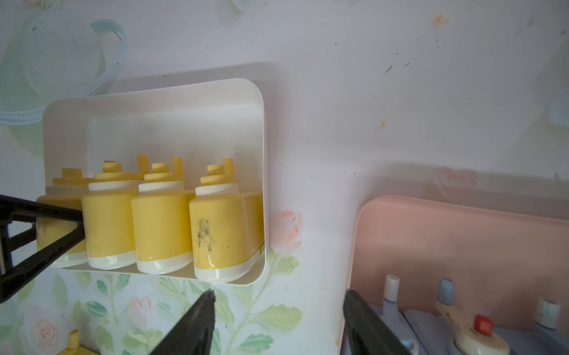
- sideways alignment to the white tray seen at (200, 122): left 9.8 cm
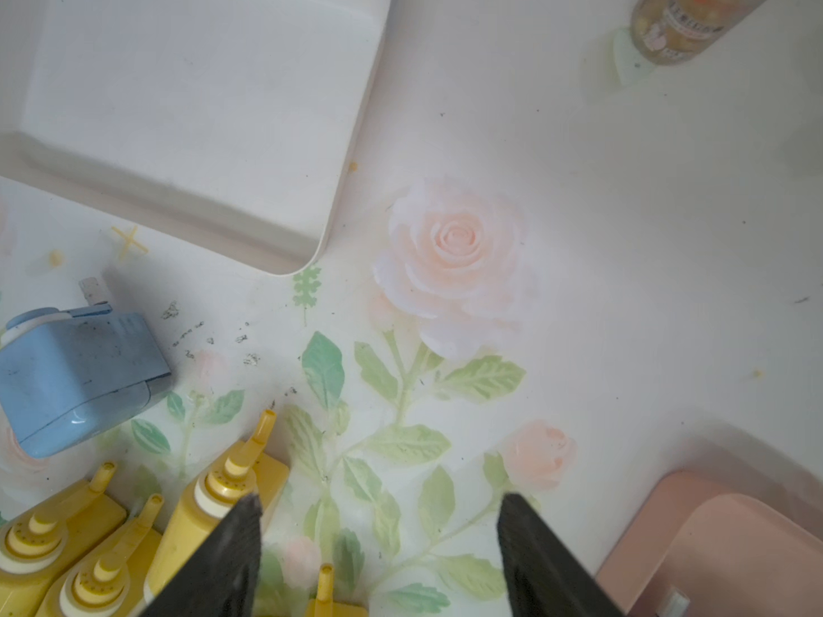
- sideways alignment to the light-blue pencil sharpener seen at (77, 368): left 17.6 cm
